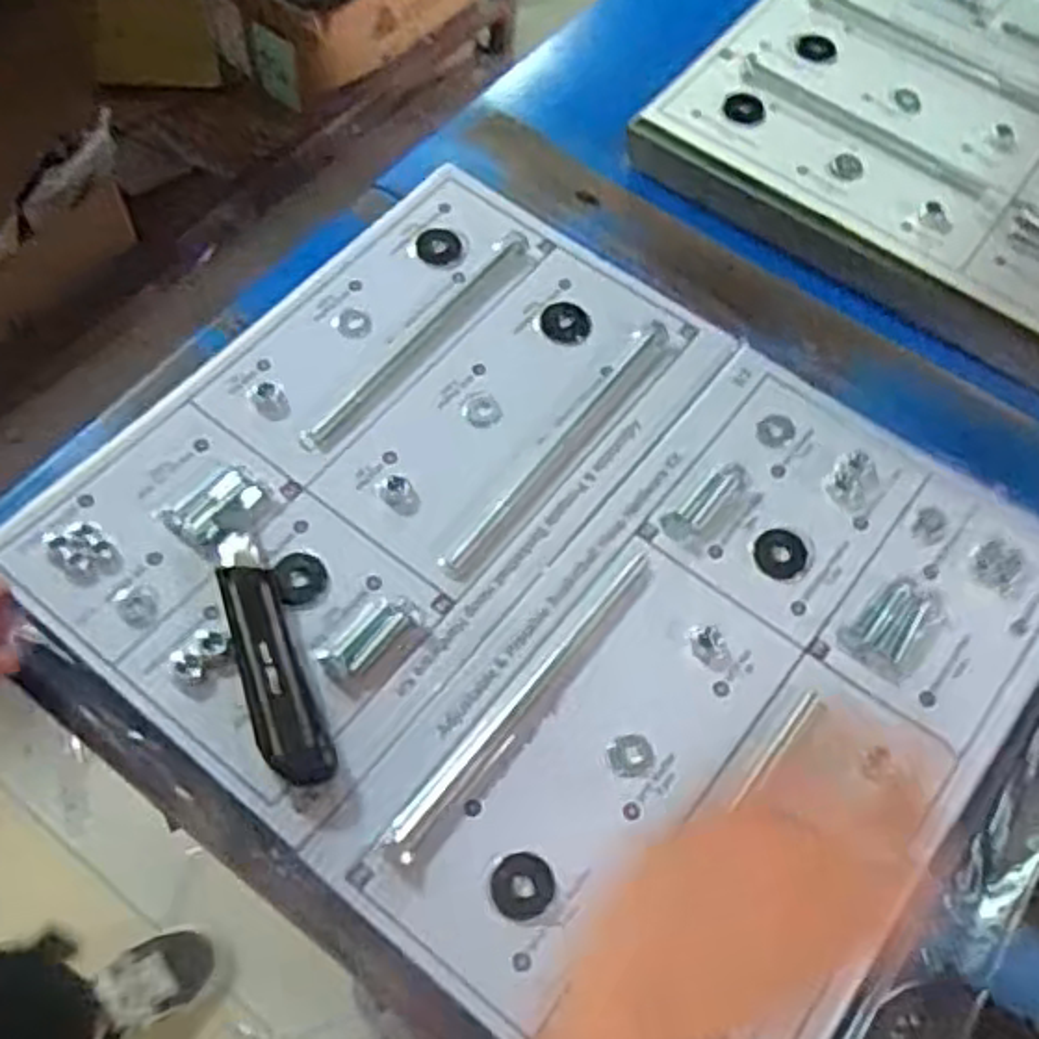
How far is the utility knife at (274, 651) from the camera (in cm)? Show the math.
Edges: (226, 536), (310, 787)
Actual size across the line of sight ≈ 13.7 cm
Apparent size = √((310 − 226)² + (787 − 536)²) = 265 px
Focal length ≈ 1040 px
Depth = focal length × actual size / apparent size = 1040 × 13.7 / 265 = 53.8 cm
